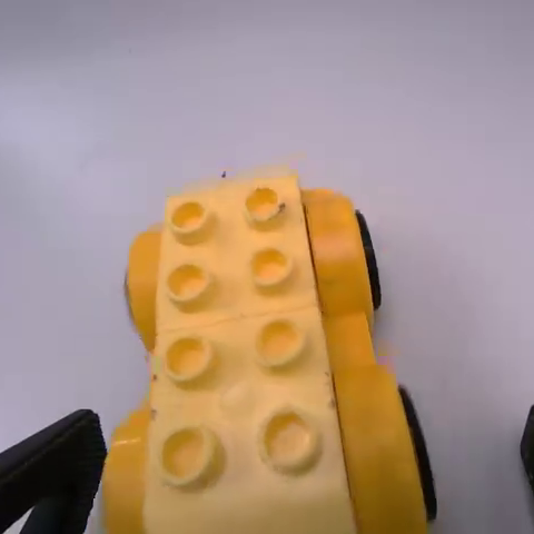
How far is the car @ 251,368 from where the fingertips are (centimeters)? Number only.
2.8
